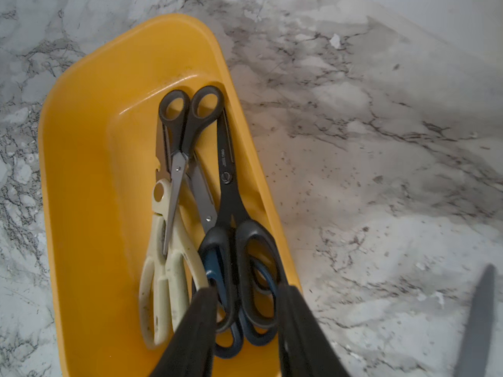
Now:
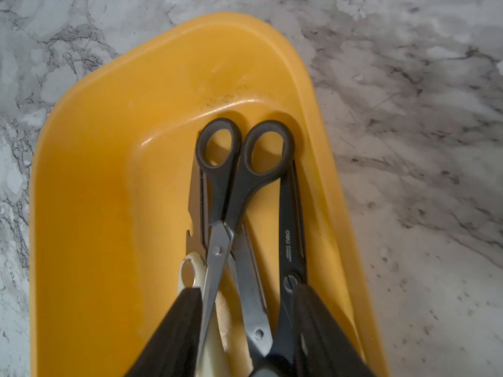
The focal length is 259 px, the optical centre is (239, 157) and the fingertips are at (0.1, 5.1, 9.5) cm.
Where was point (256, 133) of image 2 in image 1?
[199, 94]
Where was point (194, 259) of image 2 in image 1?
[163, 181]
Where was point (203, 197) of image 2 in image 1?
[165, 142]
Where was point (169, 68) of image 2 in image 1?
[135, 53]
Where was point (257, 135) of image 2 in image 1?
[200, 96]
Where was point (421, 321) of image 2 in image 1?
[304, 189]
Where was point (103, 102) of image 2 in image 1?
[88, 80]
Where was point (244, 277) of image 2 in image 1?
[197, 187]
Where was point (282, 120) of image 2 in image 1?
[215, 85]
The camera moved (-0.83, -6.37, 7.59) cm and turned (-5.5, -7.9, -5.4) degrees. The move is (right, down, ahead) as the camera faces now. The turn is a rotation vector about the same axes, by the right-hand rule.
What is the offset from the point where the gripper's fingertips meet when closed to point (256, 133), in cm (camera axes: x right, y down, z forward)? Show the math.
Match in image 1: (199, 94)
Lens distortion: small, but non-square pixels can throw off triangulation
Depth ≈ 15.6 cm
Right of the camera = (x - centre x) * depth / focal length = (256 - 239) * 15.6 / 259 = 1.0 cm
Down from the camera = (y - centre y) * depth / focal length = (133 - 157) * 15.6 / 259 = -1.4 cm
Offset = (right, down, depth) - fingertips = (1.0, -1.4, 15.6) - (0.1, 5.1, 9.5) = (0.9, -6.5, 6.1) cm
Between the fingers? no
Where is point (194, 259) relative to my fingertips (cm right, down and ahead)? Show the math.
Match in image 1: (163, 181)
Lens distortion: small
With the camera's turn undone = (163, 181) rotated by (5.5, 7.9, 5.4) degrees = (200, 150)
Disparity in y = 150 - 259 = -109 px
Pixels from centre = 150 - 157 = -7 px
Depth = (focal length * move down - pixels from centre * move ahead) / disparity = (259 * (-6.37) - (-7) * 7.59) / (-109) = (-1649.83 - (-53.13)) / (-109) = -1596.7 / (-109) = 14.6 cm
Right of the camera ≈ -2.5 cm
Down from the camera ≈ 5.4 cm
Offset = (right, down, depth) - fingertips = (-2.5, 5.4, 14.6) - (0.1, 5.1, 9.5) = (-2.6, 0.3, 5.1) cm
Between the fingers? no
